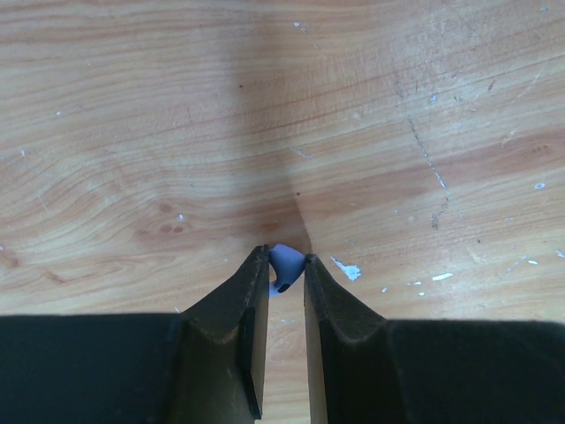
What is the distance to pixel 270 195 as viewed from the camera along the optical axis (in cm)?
13.6

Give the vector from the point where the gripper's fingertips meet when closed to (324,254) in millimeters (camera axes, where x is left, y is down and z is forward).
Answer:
(-17, -1, 3)

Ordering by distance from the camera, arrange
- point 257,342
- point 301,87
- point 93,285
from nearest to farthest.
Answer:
1. point 257,342
2. point 301,87
3. point 93,285

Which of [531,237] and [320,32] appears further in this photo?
[531,237]

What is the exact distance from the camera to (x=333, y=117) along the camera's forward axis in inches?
4.58

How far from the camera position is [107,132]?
123mm

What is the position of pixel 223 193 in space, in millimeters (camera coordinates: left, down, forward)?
(25, -8, 136)

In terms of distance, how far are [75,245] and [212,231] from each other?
0.066 metres

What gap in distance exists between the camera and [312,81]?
110 millimetres

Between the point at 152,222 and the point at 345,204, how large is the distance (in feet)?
0.267

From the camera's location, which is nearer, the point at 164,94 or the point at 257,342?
the point at 257,342

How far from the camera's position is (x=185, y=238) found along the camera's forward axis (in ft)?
0.494

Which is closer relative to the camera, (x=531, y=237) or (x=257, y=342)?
(x=257, y=342)

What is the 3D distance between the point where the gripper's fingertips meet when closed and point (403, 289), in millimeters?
59

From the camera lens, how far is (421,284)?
160 millimetres

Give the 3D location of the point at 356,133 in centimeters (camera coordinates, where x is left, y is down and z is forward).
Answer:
(-2.4, -2.8, 11.9)

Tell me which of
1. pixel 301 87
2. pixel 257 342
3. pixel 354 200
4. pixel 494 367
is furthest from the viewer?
pixel 354 200

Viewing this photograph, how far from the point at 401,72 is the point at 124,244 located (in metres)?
0.132

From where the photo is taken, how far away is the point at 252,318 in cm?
7.7

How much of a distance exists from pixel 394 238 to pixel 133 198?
0.109 m

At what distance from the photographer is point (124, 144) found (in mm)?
126

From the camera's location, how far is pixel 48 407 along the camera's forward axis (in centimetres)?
2.9

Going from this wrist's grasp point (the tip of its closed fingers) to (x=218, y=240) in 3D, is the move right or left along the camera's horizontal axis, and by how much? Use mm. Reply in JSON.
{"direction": "left", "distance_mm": 29}

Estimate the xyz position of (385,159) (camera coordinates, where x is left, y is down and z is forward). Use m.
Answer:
(-0.035, -0.020, 0.124)

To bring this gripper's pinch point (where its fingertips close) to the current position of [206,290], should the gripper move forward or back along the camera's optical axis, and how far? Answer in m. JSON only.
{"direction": "forward", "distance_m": 0.020}

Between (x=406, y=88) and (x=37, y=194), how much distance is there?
0.148 metres

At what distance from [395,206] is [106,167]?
4.45 inches
